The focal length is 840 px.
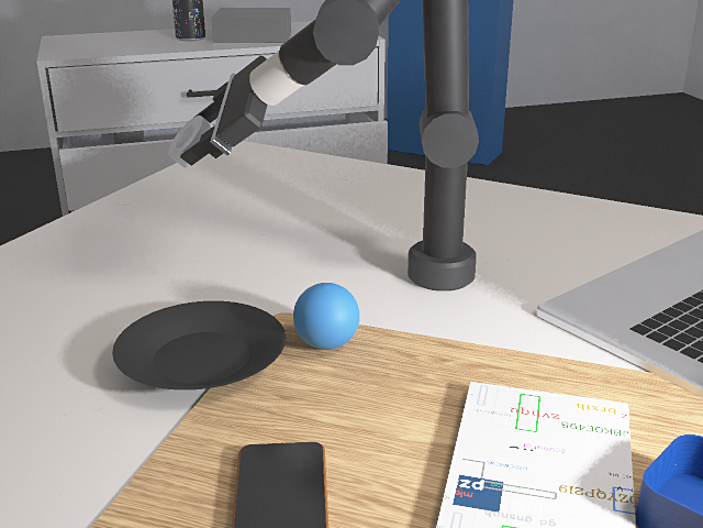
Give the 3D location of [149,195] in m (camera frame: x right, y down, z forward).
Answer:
(-0.297, -0.101, 1.237)

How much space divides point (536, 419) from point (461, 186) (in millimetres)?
303

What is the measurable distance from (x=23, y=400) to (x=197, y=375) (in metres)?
0.158

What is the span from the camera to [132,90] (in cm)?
174.1

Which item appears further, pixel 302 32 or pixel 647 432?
pixel 302 32

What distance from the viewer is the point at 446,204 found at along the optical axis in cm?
92.8

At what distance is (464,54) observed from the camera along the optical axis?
2.835 feet

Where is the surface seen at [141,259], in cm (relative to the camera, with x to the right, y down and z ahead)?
(-26.1, -0.6, 104.1)

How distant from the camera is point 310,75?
819 mm

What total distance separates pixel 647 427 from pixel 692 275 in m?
0.304

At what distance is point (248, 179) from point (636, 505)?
2.680 feet

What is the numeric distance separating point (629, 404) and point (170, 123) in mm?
1298

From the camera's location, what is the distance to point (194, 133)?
907 millimetres

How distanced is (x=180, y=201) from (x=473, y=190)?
43.0 centimetres

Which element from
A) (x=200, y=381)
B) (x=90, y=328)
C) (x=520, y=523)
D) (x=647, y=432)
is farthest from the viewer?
(x=90, y=328)

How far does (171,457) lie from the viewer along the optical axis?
694mm

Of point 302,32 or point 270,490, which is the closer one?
point 270,490

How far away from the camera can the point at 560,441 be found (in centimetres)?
69.2

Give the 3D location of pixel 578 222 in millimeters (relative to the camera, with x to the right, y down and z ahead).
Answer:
(307, -56, 1138)

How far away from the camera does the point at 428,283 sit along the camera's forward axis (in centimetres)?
95.7

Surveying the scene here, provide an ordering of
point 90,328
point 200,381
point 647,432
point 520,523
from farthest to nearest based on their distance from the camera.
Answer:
1. point 90,328
2. point 200,381
3. point 647,432
4. point 520,523

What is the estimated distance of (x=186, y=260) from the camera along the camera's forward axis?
3.404ft
